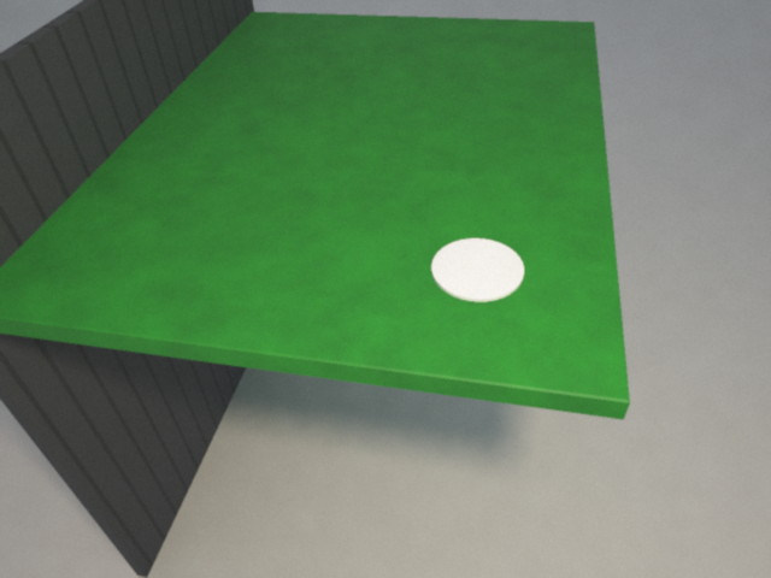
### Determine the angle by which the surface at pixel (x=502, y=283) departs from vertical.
90 deg

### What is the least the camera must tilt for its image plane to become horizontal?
47 deg

